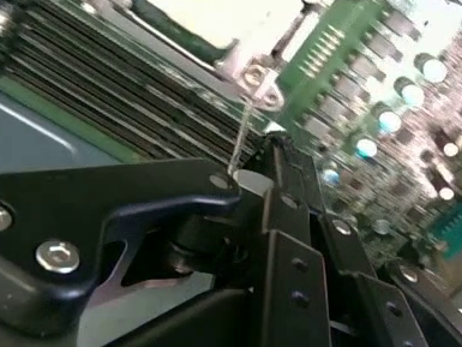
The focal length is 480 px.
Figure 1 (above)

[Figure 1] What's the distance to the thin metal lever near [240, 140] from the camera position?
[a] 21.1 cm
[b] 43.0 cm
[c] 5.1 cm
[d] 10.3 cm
a
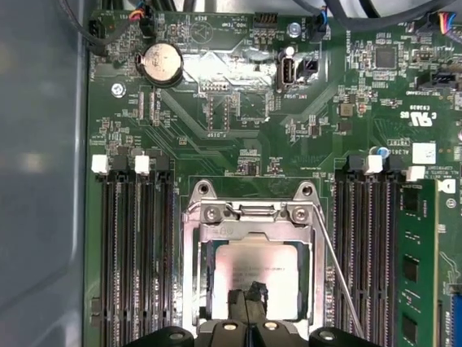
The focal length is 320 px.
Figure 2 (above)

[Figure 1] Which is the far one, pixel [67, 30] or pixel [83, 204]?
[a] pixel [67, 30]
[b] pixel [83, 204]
a
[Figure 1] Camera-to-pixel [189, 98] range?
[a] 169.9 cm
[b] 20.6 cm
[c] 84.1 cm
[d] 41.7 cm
b
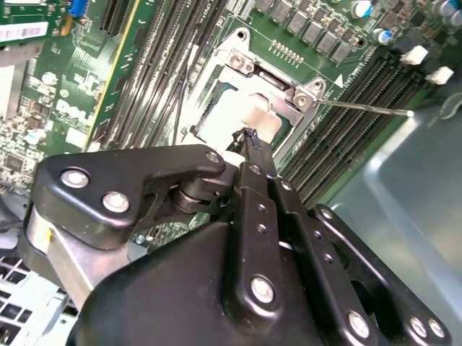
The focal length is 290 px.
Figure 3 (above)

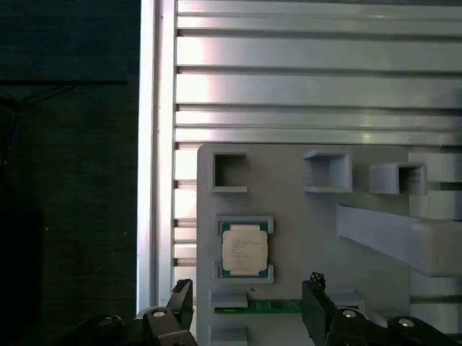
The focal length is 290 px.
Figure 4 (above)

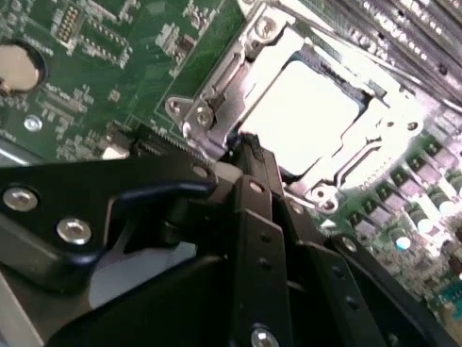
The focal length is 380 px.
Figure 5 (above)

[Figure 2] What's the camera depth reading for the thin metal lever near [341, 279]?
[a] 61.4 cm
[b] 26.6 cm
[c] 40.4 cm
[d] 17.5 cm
d
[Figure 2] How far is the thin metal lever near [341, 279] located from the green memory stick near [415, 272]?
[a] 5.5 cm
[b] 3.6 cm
b
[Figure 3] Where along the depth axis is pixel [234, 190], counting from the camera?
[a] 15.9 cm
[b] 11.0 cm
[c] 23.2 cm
b
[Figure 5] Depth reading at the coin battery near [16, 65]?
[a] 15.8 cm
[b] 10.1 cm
a
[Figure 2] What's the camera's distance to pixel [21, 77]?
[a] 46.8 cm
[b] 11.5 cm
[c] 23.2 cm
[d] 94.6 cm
b
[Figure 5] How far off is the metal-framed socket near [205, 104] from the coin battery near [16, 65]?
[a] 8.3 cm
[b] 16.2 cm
a
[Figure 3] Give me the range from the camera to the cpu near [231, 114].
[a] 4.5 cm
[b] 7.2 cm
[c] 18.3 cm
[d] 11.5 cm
c
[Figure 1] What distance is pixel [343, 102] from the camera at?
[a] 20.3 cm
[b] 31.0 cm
a
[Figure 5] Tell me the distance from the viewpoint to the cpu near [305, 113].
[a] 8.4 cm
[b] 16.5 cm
b
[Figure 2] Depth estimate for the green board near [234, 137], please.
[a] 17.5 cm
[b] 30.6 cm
a
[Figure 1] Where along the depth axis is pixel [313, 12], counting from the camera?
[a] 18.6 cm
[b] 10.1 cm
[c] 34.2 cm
a
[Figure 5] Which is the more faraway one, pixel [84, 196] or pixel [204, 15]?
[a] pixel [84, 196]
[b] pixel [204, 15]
b
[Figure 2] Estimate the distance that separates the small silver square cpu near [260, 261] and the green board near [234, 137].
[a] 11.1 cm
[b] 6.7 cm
b
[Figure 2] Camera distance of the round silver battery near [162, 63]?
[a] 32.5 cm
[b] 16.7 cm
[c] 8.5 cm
b
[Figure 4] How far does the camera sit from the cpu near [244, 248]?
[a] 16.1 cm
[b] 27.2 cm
b
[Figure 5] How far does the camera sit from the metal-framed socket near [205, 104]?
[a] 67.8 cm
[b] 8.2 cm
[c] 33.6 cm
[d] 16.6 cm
d
